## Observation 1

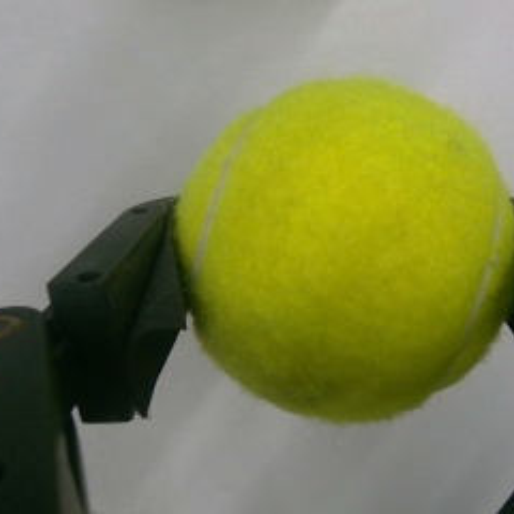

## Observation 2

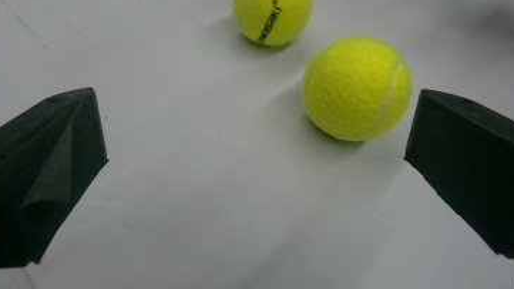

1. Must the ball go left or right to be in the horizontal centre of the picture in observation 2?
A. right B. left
B.
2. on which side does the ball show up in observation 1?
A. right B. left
A.
